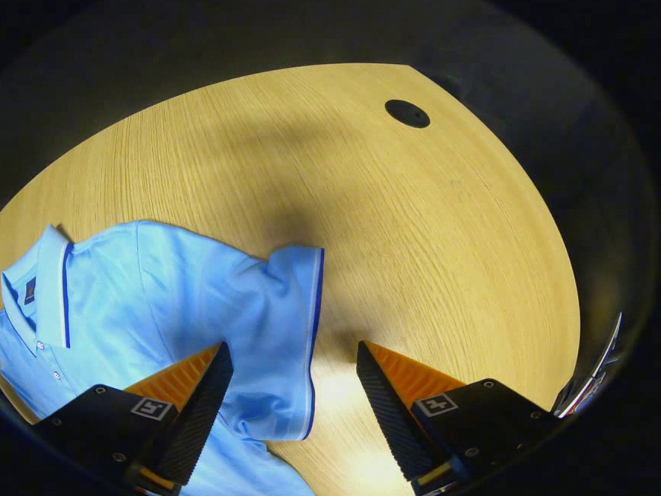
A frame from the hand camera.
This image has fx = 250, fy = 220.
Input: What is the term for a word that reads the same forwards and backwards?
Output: Such a word is called a palindrome.
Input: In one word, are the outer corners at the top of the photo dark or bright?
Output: Dark
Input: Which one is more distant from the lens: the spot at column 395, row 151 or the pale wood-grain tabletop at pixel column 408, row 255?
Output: The spot at column 395, row 151
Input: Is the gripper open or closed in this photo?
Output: The gripper is open, with a clear gap between its two fingers.
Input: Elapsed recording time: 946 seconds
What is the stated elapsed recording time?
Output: The stated elapsed recording time is 946 seconds.
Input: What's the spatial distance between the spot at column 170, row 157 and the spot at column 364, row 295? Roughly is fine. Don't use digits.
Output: One hundred ninety-one millimetres
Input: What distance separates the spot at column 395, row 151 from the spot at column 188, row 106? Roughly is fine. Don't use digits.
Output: Two hundred seven millimetres
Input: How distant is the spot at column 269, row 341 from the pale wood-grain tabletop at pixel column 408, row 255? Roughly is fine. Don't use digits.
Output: One hundred nine millimetres
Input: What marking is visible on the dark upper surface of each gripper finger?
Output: Each finger bears a small square black-and-white fiducial-style marker.
